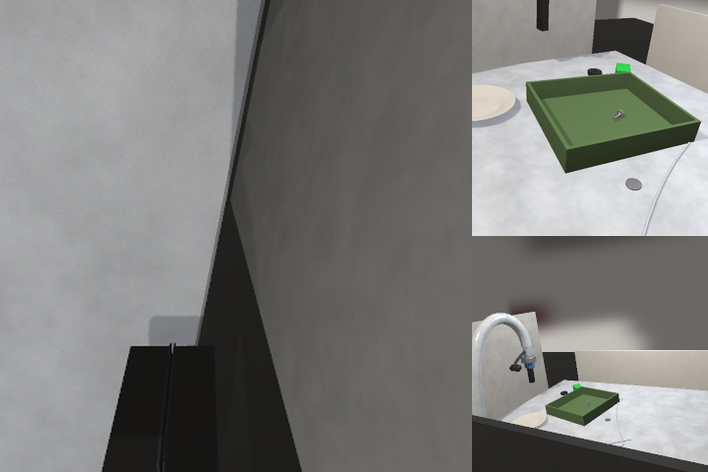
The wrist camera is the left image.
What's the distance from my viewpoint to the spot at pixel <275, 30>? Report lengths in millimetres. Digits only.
873
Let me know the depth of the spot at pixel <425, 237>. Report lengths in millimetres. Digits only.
304
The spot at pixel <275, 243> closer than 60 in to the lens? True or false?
True.
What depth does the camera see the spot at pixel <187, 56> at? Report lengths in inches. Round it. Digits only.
7
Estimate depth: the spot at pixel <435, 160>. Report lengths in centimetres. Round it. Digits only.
30
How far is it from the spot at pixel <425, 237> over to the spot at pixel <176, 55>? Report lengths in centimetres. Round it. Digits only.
22
